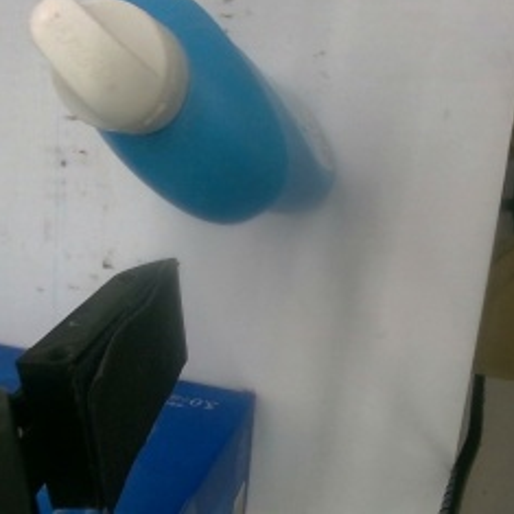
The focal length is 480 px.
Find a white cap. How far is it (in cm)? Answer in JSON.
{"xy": [114, 53], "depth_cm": 11.5}
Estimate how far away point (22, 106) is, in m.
0.327
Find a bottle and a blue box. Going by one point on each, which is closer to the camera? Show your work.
Bottle: at (158, 82), depth ≈ 12.1 cm
Blue box: at (187, 477), depth ≈ 23.6 cm
Comparison: 12.1 < 23.6
Closer to the camera: bottle
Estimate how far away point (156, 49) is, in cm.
12.0
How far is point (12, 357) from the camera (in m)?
0.335
